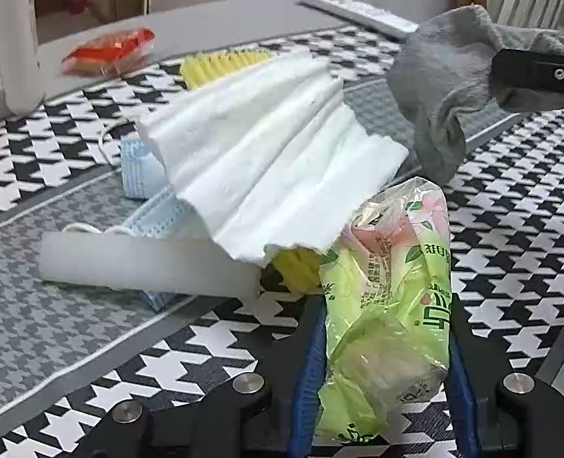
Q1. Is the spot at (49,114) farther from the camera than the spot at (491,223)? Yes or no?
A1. yes

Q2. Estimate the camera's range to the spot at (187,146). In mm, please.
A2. 141

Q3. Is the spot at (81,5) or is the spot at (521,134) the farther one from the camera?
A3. spot at (81,5)

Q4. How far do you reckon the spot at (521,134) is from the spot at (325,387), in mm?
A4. 301

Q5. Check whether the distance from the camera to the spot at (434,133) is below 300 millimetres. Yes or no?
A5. yes

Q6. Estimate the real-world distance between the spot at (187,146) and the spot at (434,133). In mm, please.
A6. 122

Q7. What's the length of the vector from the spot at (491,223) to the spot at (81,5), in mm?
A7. 3709

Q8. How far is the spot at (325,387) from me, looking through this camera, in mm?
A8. 96

